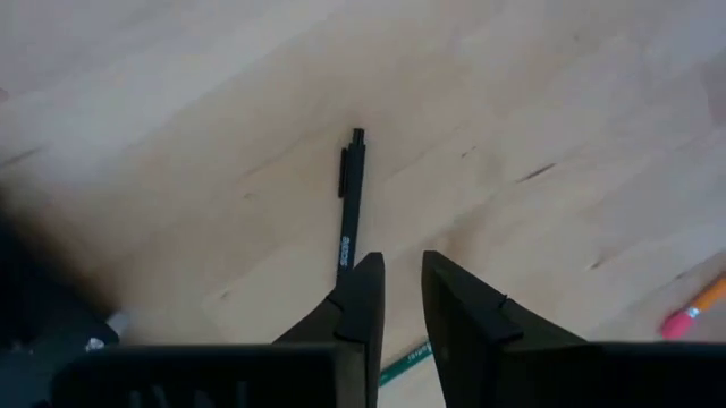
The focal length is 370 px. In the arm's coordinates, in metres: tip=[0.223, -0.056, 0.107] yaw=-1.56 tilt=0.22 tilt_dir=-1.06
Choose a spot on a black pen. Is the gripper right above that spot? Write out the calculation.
Black pen: at (348, 204)
Where the gripper would land: (347, 194)
Offset right in the picture ≈ 0.001 m
Offset up in the picture ≈ -0.006 m
Picture right, in the arm's axes = (cos(yaw), sin(yaw)) = (cos(-1.56), sin(-1.56)) = (0.011, -1.000)
Picture up, in the arm's axes = (-sin(yaw), cos(yaw)) = (1.000, 0.011)
Move = offset right · picture right + offset up · picture up = 0.001 · (0.011, -1.000) + (-0.006) · (1.000, 0.011) = (-0.006, -0.001) m
New position = tip + move = (0.223, -0.056) + (-0.006, -0.001) = (0.217, -0.057) m
Length of the move = √((-0.006)² + (-0.001)²) = 0.006 m
Lined up (within 0.02 m)? 0.006 < 0.02, so yes
